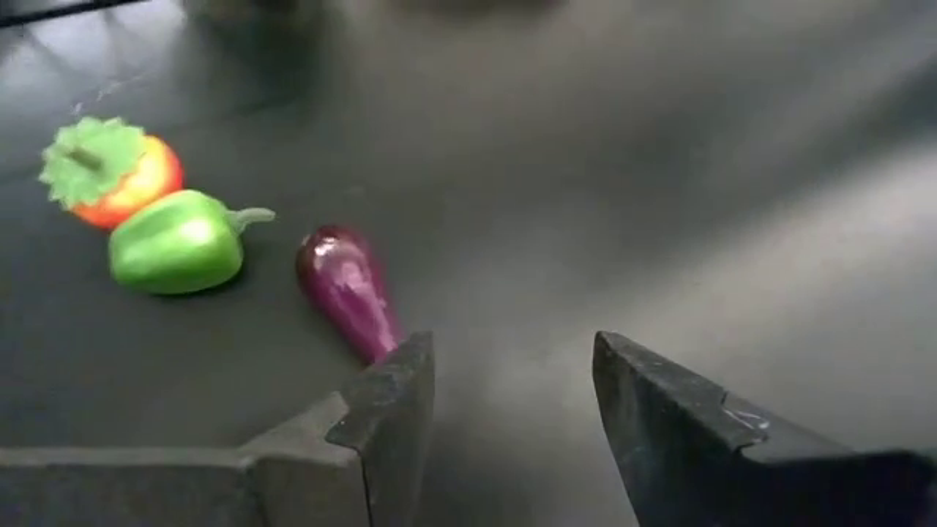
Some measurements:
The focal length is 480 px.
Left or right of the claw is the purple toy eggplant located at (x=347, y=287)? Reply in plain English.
Horizontally, the purple toy eggplant located at (x=347, y=287) is offset from the gripper to the left.
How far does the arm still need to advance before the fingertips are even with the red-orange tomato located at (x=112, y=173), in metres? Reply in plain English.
The along-axis distance from the fingertips to the red-orange tomato located at (x=112, y=173) works out to 0.044 m.
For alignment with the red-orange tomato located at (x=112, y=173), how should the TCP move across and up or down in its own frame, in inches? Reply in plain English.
The alignment correction needed for the red-orange tomato located at (x=112, y=173) in the end effector's frame is 4.6 in left and 1.3 in up.
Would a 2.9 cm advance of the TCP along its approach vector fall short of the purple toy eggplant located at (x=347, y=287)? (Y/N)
Y
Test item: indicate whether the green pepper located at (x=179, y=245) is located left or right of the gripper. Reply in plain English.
To bring the tool in line with the green pepper located at (x=179, y=245), nudge it left.
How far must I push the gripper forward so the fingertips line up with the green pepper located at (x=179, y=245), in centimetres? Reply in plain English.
Along the tool axis, the green pepper located at (x=179, y=245) sits beyond the tool tip by 3.5 cm.
